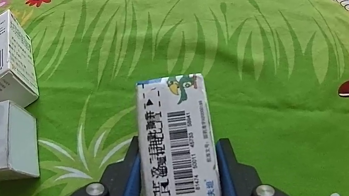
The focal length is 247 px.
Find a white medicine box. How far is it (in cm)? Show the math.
Location: (179, 151)
Edge pixels: (141, 161), (216, 151)
Apparent span = √((216 - 141)² + (161 - 151)²) = 76 px
Actual span ≈ 3.2 cm
Distance = focal length · actual span / apparent span = 247 · 3.2 / 76 = 10.4 cm
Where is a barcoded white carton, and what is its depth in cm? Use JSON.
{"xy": [3, 59], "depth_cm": 12.8}
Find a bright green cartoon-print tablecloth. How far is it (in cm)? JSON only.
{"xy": [258, 54], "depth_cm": 17.1}
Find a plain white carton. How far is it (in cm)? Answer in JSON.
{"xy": [3, 138], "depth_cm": 10.9}
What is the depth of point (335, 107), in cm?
14.9
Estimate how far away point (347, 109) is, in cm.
14.7
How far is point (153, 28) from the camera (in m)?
0.18
